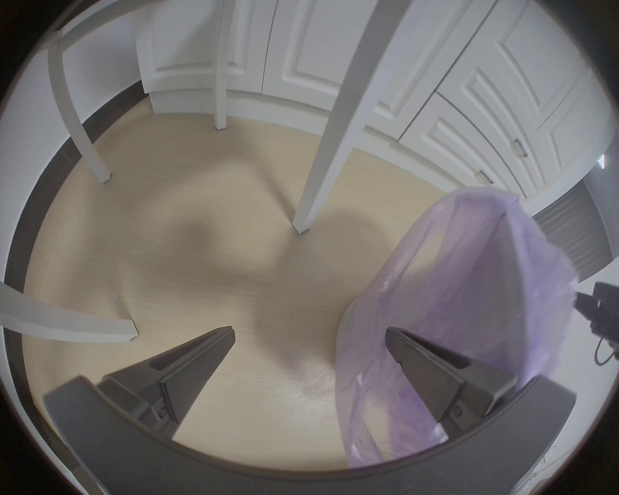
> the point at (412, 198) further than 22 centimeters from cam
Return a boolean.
True
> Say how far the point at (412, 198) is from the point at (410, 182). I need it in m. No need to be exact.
Approx. 0.08 meters.
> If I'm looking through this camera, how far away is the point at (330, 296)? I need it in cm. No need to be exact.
Approx. 27 centimeters.
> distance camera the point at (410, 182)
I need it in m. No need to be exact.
Approx. 0.49 meters.
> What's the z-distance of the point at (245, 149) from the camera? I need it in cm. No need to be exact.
Approx. 35 centimeters.
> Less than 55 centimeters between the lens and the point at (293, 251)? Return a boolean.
True
